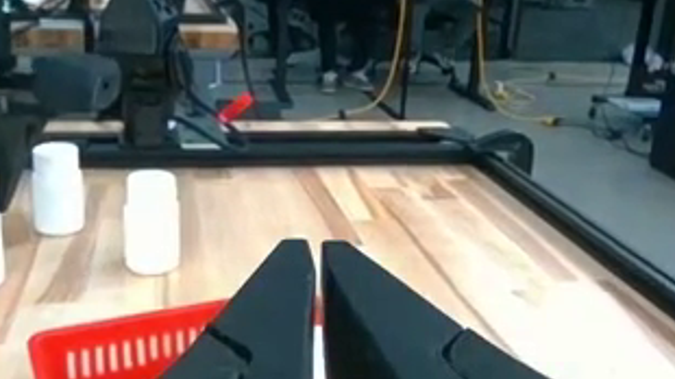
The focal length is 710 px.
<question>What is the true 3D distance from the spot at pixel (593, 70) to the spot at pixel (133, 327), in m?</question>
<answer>5.1 m</answer>
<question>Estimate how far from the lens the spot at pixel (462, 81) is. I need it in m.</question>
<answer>4.5 m</answer>
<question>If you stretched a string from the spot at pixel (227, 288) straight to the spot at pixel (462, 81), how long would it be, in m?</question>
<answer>4.2 m</answer>
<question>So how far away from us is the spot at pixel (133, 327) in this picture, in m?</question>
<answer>0.3 m</answer>
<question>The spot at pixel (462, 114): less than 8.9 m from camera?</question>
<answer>Yes</answer>
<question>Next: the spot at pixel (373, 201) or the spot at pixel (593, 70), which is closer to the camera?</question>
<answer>The spot at pixel (373, 201)</answer>
